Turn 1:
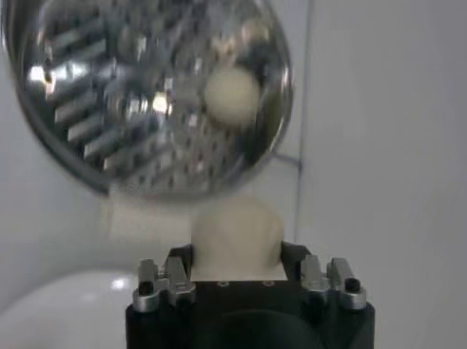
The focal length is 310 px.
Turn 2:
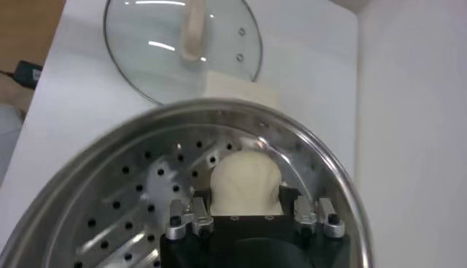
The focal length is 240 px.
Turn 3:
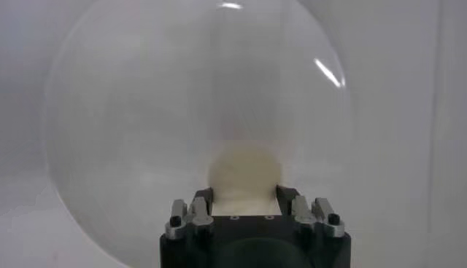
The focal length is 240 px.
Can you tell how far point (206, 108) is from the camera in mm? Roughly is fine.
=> 254mm.
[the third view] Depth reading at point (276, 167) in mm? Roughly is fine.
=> 284mm.
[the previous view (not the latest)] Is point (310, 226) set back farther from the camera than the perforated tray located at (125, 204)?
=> No.
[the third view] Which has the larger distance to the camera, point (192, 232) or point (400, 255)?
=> Point (400, 255).
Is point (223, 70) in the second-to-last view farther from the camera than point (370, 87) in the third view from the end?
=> No.
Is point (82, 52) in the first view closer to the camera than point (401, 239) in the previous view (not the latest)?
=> Yes.
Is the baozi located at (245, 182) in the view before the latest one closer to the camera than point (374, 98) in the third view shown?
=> Yes.
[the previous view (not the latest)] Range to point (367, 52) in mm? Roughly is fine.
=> 573mm.
